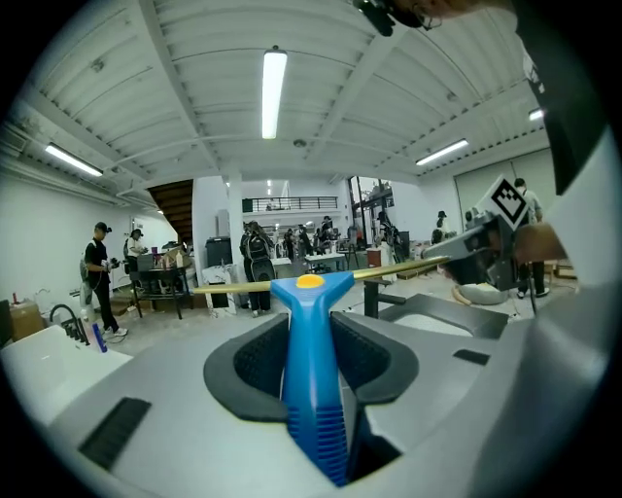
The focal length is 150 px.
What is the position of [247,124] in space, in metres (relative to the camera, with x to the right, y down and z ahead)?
(-0.877, -1.714, 1.648)

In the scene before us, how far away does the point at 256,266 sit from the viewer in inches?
74.49

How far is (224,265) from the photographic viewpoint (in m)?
2.519

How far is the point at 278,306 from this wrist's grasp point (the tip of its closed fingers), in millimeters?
2451

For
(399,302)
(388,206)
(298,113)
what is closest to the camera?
(399,302)

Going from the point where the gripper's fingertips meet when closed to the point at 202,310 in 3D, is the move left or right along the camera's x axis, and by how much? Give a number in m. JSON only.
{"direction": "left", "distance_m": 1.895}

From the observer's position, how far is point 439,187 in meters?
3.249

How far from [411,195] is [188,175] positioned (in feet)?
20.215

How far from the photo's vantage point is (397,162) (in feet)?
10.178

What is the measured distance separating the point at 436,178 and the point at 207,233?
247.42 inches

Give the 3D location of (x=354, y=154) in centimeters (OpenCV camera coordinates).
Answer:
(97.1, -191.2, 275.5)

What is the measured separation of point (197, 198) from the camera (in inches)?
96.37

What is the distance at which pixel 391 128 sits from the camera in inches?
74.55

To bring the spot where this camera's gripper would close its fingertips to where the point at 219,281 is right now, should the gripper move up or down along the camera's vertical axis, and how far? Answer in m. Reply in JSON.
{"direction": "down", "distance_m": 0.531}

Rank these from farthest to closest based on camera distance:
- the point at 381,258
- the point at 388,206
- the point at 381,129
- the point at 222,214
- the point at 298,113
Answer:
the point at 388,206, the point at 222,214, the point at 381,258, the point at 381,129, the point at 298,113

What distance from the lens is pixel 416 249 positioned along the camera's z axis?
11.892 feet

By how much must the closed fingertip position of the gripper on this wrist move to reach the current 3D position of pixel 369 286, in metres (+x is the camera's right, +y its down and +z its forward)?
(0.216, 0.103, 0.389)

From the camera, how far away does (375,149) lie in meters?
2.354

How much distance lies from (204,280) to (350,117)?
332.3cm

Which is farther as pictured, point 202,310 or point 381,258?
point 381,258

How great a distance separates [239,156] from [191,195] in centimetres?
149.4

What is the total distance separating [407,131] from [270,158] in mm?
2639

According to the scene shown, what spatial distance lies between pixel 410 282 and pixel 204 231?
14.698 feet

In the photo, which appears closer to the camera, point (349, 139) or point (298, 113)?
point (298, 113)

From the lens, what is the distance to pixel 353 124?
1.858 metres

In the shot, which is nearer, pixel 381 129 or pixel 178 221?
pixel 381 129

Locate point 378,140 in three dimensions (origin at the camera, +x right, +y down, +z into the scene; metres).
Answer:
(1.314, -1.943, 2.255)
